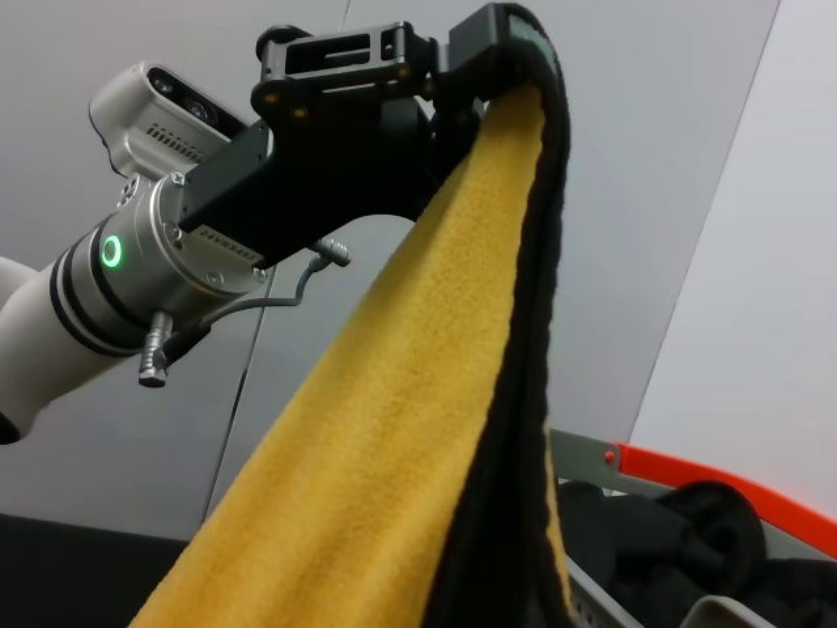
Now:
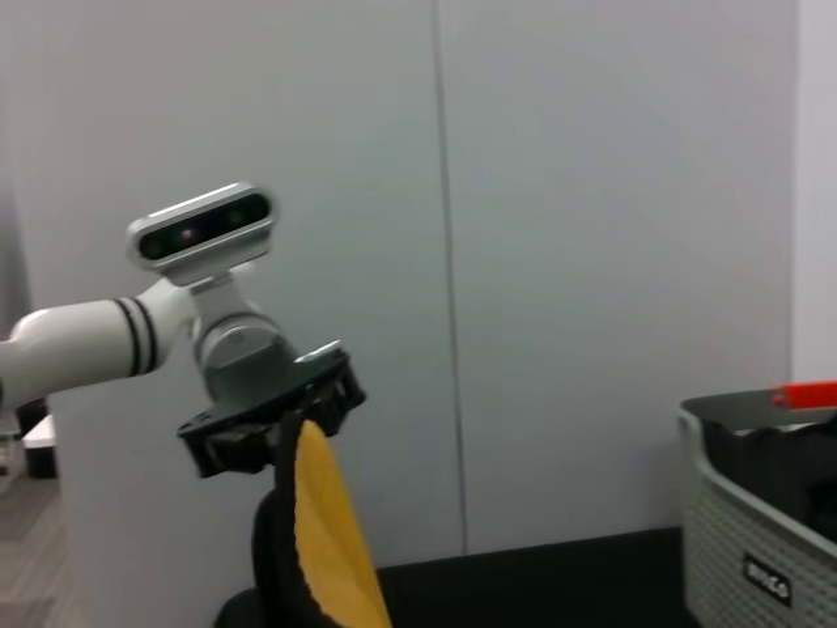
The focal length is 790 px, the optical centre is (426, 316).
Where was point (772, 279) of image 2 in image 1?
[640, 338]
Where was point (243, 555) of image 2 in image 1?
out of view
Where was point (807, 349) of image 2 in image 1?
[653, 426]
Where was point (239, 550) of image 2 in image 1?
out of view
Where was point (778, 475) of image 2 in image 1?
[590, 526]
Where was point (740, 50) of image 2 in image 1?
[684, 79]
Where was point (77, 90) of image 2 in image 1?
out of view
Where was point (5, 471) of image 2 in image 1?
out of view
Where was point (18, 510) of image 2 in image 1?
out of view
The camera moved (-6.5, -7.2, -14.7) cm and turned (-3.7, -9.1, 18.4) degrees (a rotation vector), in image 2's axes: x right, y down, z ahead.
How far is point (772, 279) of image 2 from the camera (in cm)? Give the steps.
Match in image 1: (640, 338)
Lens distortion: small
With the camera's turn undone = (640, 338) rotated by (3.7, 9.1, -18.4) degrees = (768, 194)
Parallax in y = 194 - 279 = -85 px
Pixels from centre = 194 - 316 = -122 px
Depth = (focal length × move down - pixels from centre × move ahead) / parallax = (790 × (-7.2) - (-122) × (-14.7)) / (-85) = (-5688 - 1793.4) / (-85) = -7481.4 / (-85) = 88.0 cm
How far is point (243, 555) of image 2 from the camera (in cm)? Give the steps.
Match in image 1: out of view, so can't triangulate
Estimated depth ≈ 80.7 cm
